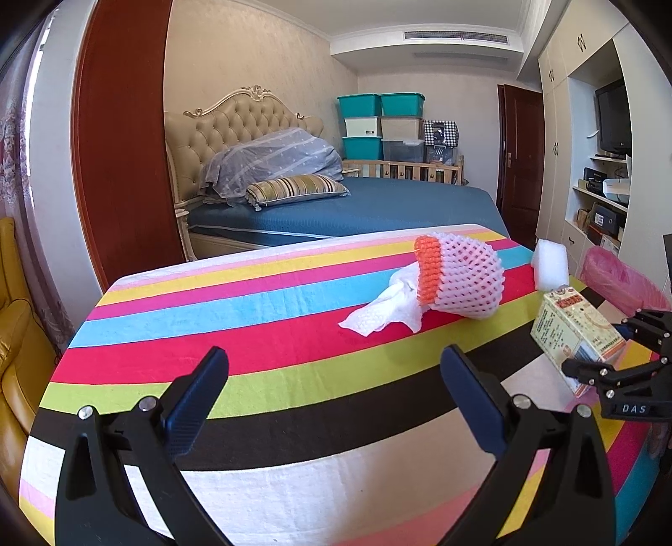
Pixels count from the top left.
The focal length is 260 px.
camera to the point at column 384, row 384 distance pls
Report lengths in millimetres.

Approximately 191 mm.

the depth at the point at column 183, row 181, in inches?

Approximately 61.8 in.

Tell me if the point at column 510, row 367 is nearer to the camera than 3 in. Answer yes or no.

No.

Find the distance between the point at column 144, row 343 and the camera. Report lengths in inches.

Approximately 9.0 in.

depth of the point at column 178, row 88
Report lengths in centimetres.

Approximately 130.4 cm.

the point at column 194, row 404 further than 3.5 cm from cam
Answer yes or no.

Yes.

